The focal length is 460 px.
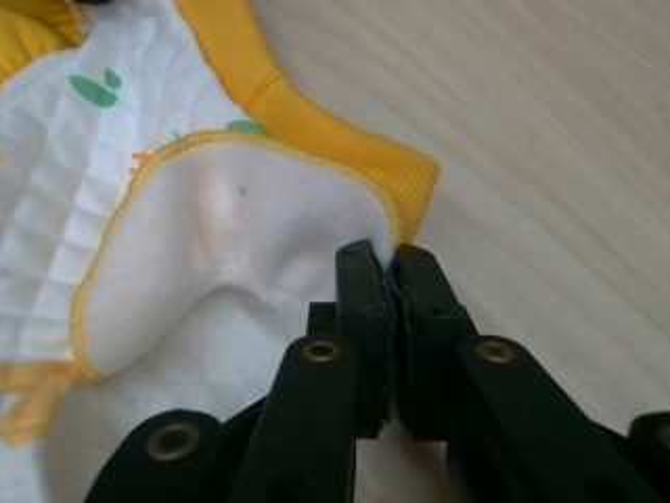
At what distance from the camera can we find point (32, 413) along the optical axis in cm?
10.6

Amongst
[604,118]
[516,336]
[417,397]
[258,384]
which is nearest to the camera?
[417,397]

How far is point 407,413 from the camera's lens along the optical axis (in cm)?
7.9

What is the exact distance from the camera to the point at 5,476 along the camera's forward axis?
0.09 meters

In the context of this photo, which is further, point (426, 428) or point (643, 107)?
point (643, 107)

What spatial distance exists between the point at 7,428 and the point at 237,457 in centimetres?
6.6

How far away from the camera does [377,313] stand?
0.246 ft

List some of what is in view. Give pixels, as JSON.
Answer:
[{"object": "orange band", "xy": [338, 126]}]

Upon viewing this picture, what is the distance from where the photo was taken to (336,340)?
7.3cm

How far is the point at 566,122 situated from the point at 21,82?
162mm

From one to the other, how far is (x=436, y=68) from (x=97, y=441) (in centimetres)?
15.5

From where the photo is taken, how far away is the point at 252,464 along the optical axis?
5.1 centimetres

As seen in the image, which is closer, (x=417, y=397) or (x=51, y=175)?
(x=417, y=397)

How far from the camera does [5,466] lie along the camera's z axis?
91mm

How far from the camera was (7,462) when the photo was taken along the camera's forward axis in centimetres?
8.9

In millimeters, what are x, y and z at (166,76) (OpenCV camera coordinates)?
(-44, -45, 118)

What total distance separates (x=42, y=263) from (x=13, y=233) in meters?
0.01

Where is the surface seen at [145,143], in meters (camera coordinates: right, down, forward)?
(-0.047, -0.027, 0.114)
